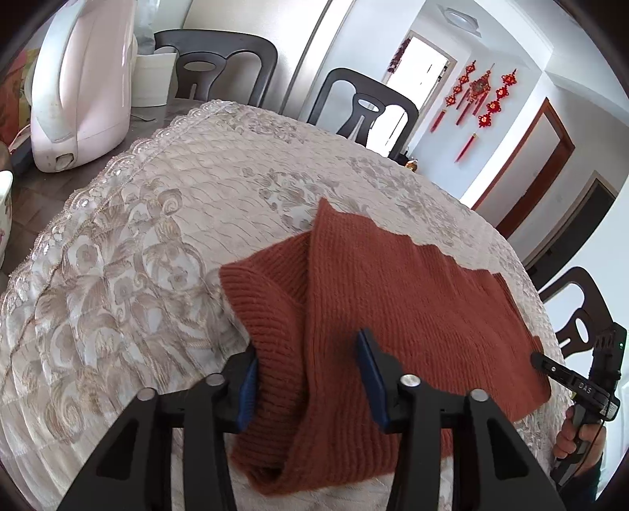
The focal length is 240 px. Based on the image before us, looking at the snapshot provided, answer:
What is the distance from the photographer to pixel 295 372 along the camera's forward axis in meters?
0.102

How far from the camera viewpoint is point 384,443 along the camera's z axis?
0.284 ft

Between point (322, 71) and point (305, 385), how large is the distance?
3.324 ft

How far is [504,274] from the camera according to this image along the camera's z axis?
35.3 centimetres

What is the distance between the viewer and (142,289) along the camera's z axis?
11.5cm

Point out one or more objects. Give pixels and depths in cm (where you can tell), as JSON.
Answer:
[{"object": "white container", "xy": [153, 79]}, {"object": "quilted cream tablecloth", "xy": [138, 256], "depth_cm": 12.6}, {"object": "pale pink kettle", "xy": [79, 87]}, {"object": "rust-red knitted garment", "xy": [393, 307], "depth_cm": 15.1}]

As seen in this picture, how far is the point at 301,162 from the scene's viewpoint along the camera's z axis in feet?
0.947

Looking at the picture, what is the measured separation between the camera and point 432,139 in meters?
2.567

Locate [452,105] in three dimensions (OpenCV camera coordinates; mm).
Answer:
(1810, -2113, 2160)

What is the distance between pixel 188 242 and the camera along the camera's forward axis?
0.148m

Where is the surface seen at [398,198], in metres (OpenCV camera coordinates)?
(0.131, -0.107, 0.335)

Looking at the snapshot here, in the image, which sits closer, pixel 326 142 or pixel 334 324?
pixel 334 324

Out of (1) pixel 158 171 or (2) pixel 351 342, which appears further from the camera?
(1) pixel 158 171

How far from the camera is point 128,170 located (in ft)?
0.546

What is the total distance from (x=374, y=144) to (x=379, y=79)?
7.743 feet

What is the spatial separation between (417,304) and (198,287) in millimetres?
149

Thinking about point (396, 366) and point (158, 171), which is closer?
point (396, 366)

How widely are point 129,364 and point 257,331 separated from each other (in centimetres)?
7.0
